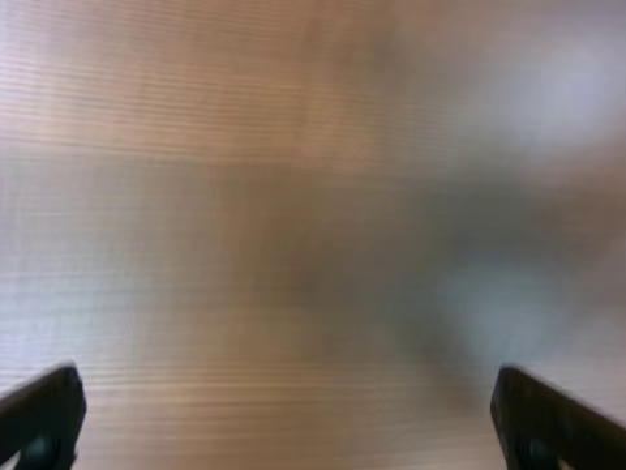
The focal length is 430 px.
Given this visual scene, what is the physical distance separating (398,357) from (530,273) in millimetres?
101

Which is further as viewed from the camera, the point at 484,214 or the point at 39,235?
the point at 484,214

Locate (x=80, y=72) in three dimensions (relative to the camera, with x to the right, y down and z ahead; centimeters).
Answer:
(-10.0, -7.0, 17.6)

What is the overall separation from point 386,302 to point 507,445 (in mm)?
171

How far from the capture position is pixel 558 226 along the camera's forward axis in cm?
27.0

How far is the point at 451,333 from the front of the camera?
28.4 centimetres

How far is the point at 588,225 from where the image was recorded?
0.276m

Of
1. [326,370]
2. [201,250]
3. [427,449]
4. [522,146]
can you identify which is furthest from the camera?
[427,449]

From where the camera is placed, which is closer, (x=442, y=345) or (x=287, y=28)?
(x=287, y=28)

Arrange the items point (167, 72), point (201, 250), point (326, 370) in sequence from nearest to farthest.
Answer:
point (167, 72)
point (201, 250)
point (326, 370)

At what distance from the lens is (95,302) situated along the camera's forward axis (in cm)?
21.6

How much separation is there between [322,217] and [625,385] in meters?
0.303

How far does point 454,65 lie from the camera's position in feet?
0.707

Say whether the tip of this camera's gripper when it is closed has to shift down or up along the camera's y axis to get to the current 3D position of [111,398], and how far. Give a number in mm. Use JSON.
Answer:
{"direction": "down", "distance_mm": 62}

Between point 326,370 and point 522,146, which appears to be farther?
point 326,370

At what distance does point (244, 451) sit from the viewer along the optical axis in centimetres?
28.0

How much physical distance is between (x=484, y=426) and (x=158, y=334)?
0.833ft

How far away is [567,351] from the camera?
31.8 centimetres

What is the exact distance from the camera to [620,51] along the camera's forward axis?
9.23 inches

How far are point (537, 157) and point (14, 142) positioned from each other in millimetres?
269

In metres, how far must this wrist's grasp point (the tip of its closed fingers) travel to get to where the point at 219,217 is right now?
0.135

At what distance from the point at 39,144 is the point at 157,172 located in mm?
52

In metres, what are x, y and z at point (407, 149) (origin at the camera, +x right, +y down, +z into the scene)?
(0.050, -0.045, 0.226)

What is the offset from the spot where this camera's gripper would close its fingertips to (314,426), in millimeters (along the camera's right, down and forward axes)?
(7, 96, 192)

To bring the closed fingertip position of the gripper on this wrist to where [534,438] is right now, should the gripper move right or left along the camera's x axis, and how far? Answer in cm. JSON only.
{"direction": "right", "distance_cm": 4.8}

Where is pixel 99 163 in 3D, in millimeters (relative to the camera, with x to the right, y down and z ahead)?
(-99, -33, 192)

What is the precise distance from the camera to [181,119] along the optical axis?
19.4cm
